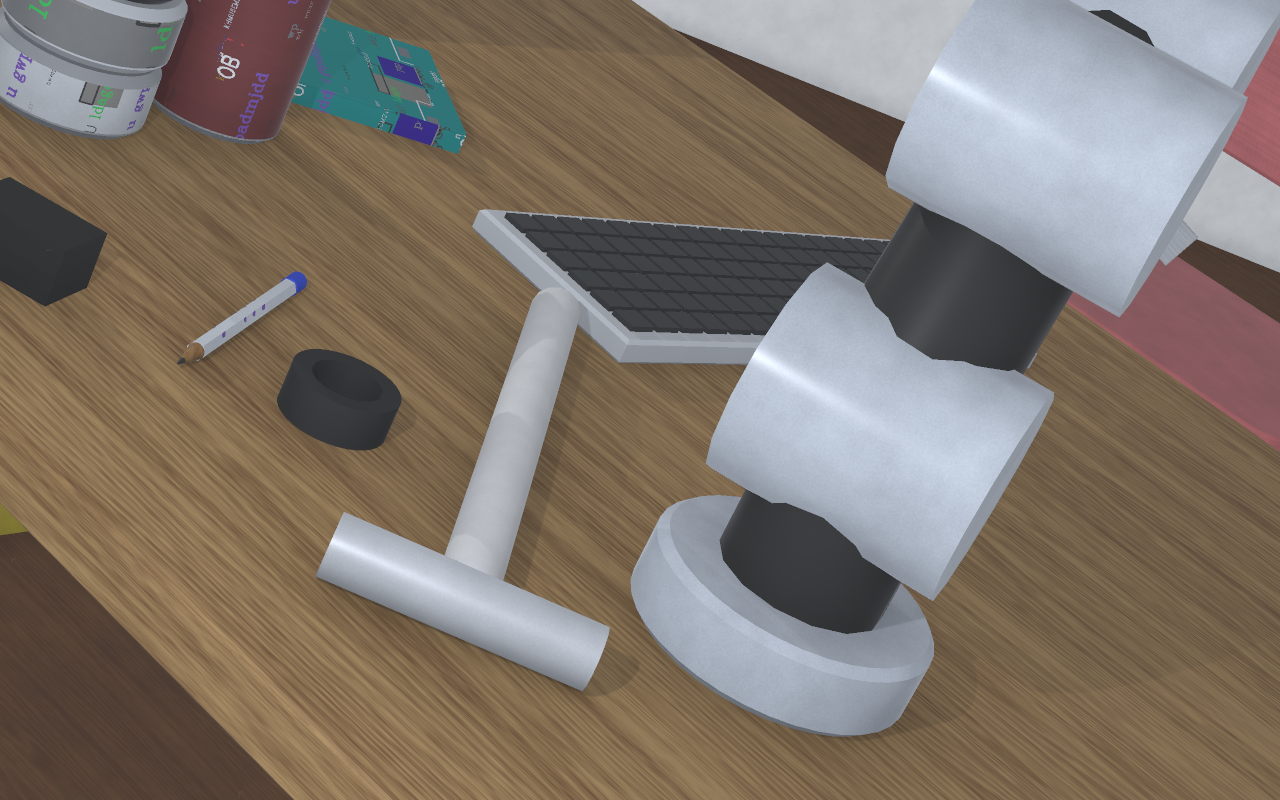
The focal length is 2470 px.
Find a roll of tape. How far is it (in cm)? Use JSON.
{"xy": [339, 399], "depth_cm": 102.9}
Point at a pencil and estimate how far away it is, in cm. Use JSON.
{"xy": [244, 317], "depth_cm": 108.3}
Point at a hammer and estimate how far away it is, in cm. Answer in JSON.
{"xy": [486, 528], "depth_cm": 97.1}
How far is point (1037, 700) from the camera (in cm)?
110.7
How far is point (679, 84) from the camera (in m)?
1.709
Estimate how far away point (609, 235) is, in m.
1.343
